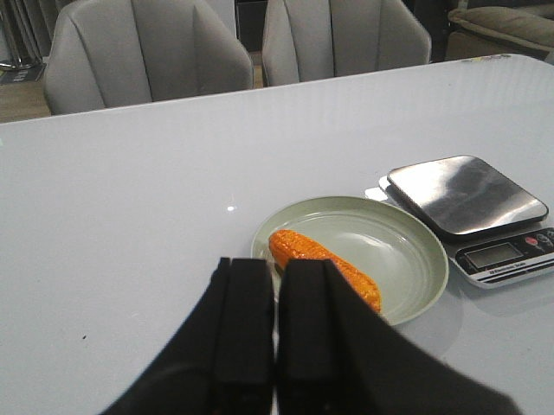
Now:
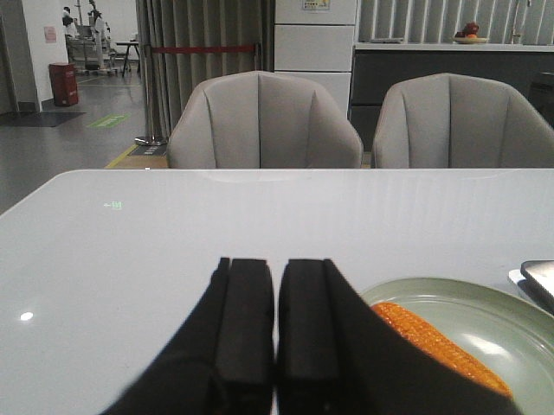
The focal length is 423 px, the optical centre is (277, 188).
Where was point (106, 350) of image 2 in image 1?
[40, 322]
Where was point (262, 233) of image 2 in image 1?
[166, 176]
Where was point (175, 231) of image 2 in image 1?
[77, 189]
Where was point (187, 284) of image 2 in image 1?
[103, 243]
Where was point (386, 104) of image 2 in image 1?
[269, 11]
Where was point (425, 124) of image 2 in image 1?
[308, 28]
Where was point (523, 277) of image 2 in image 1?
[389, 184]
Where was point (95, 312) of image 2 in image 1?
[19, 289]
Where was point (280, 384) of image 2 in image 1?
on the gripper
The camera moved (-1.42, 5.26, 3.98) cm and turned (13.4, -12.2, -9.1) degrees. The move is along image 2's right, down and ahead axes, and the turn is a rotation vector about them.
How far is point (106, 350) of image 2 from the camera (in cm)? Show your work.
Same point in image 1: (40, 322)
Lens distortion: small
With the camera's turn undone = (40, 322) rotated by (-13.4, 12.2, 9.1) degrees = (106, 388)
Parallax in y = 388 - 350 = 38 px
Pixels from centre = 388 - 188 = 200 px
Depth = (focal length * move down - pixels from centre * move ahead) / parallax = (423 * 5.26 - 200 * 3.98) / 38 = (2224.98 - 796) / 38 = 1428.98 / 38 = 37.6 cm
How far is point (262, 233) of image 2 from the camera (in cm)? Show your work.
Same point in image 1: (166, 176)
Lens distortion: small
With the camera's turn undone = (166, 176) rotated by (-13.4, 12.2, 9.1) degrees = (253, 265)
Parallax in y = 265 - 233 = 32 px
Pixels from centre = 265 - 188 = 77 px
Depth = (focal length * move down - pixels from centre * move ahead) / parallax = (423 * 5.26 - 77 * 3.98) / 32 = (2224.98 - 306.46) / 32 = 1918.52 / 32 = 60.0 cm
